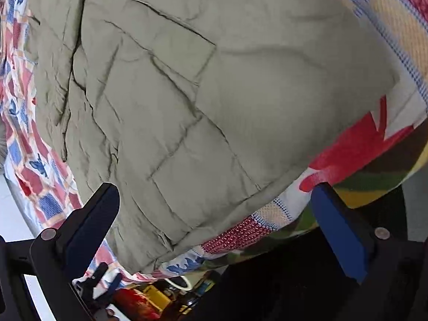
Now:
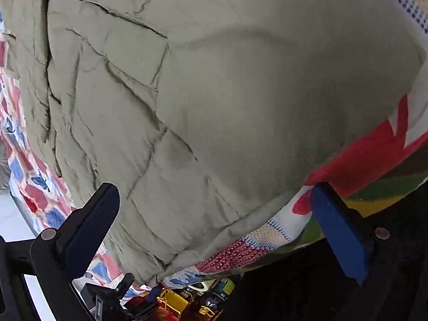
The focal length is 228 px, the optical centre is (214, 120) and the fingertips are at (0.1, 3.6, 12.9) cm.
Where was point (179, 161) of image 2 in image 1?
[210, 143]
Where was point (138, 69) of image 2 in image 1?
[183, 66]
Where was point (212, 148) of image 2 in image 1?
[243, 134]
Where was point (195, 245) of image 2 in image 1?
[210, 221]
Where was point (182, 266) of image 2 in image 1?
[191, 245]
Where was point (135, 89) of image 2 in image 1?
[178, 82]
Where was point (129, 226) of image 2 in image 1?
[146, 206]
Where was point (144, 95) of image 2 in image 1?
[186, 88]
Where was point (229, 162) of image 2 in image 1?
[257, 145]
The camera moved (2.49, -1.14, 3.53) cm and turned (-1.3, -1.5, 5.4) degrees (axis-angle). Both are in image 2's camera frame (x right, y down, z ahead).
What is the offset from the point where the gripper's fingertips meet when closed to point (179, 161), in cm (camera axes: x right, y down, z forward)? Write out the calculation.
In image 1: (210, 143)
Lens distortion: small
Corrected for the turn = (210, 143) rotated by (1.3, 1.5, -5.4) degrees = (218, 138)
Parallax in x = 218 - 179 = 39 px
Pixels from centre = 218 - 214 = 4 px
Depth = (focal length * move right - pixels from centre * move ahead) / parallax = (228 * 2.49 - 4 * 3.53) / 39 = (567.72 - 14.12) / 39 = 553.6 / 39 = 14.2 cm
Right of the camera = (x - centre x) * depth / focal length = (179 - 214) * 14.2 / 228 = -2.2 cm
Down from the camera = (y - centre y) * depth / focal length = (161 - 120) * 14.2 / 228 = 2.6 cm
Offset = (right, down, depth) - fingertips = (-2.2, 2.6, 14.2) - (0.1, 3.6, 12.9) = (-2.3, -1.0, 1.3) cm
Would the fingertips close on that exact spot? no
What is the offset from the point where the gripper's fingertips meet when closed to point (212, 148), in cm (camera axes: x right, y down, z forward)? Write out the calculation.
In image 1: (243, 134)
Lens distortion: small
Corrected for the turn = (243, 134) rotated by (1.3, 1.5, -5.4) degrees = (250, 126)
Parallax in x = 250 - 212 = 38 px
Pixels from centre = 250 - 214 = 36 px
Depth = (focal length * move right - pixels from centre * move ahead) / parallax = (228 * 2.49 - 36 * 3.53) / 38 = (567.72 - 127.08) / 38 = 440.64 / 38 = 11.6 cm
Right of the camera = (x - centre x) * depth / focal length = (212 - 214) * 11.6 / 228 = -0.1 cm
Down from the camera = (y - centre y) * depth / focal length = (148 - 120) * 11.6 / 228 = 1.4 cm
Offset = (right, down, depth) - fingertips = (-0.1, 1.4, 11.6) - (0.1, 3.6, 12.9) = (-0.2, -2.2, -1.3) cm
Would the fingertips close on that exact spot? no
